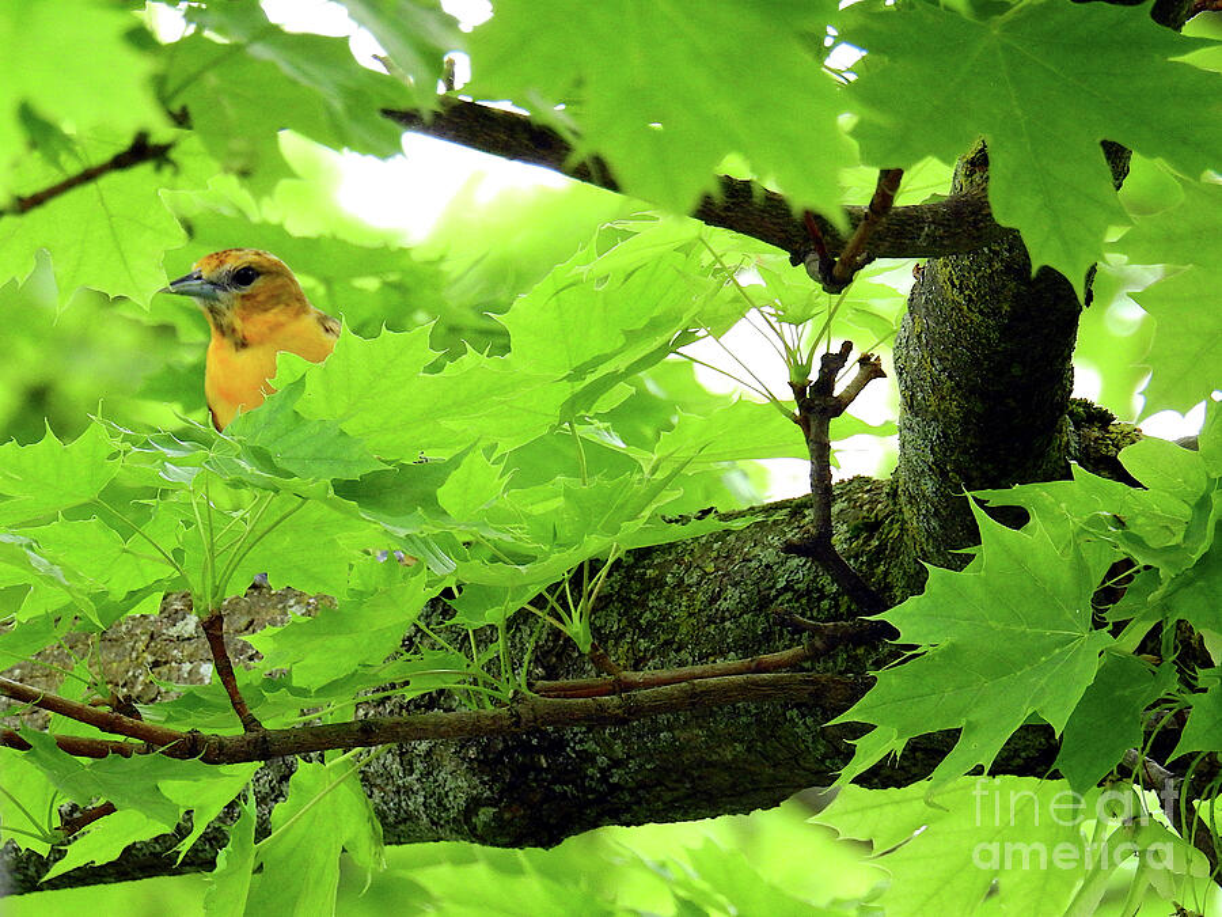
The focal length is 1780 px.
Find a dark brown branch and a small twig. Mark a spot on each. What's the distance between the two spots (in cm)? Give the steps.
Dark brown branch: pixel (731, 192), depth ≈ 74.9 cm
Small twig: pixel (676, 674), depth ≈ 84.4 cm
Difference across the image ≈ 21.5 cm
Depth difference = 84.4 − 74.9 = 9.5 cm
Straight-line distance = √(difference across the image² + depth difference²) = √(21.5² + 9.5²) = 23.5 cm
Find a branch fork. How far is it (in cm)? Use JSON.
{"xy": [818, 447], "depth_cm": 81.0}
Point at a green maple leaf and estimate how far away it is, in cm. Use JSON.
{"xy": [987, 651], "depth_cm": 73.6}
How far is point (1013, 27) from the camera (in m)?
0.68
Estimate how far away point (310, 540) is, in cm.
79.7
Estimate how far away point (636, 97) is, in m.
0.60
